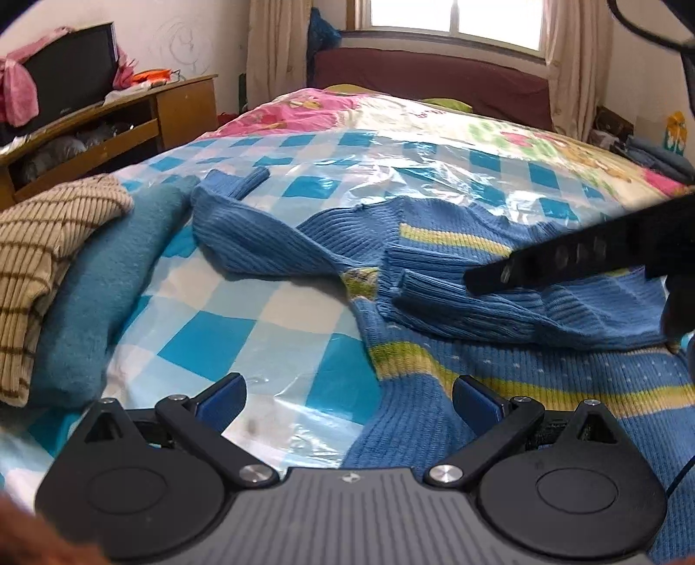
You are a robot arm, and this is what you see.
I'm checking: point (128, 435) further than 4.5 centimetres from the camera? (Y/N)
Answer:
Y
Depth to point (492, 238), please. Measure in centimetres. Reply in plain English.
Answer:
Estimated at 30.3 centimetres.
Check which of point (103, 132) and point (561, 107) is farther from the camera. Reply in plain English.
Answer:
It would be point (561, 107).
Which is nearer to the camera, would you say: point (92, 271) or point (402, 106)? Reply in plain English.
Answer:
Point (92, 271) is closest.
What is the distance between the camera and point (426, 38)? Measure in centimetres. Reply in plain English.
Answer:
About 163.8 centimetres from the camera.
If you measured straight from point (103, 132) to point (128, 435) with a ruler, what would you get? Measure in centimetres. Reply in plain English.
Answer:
Straight line: 125.0 centimetres.
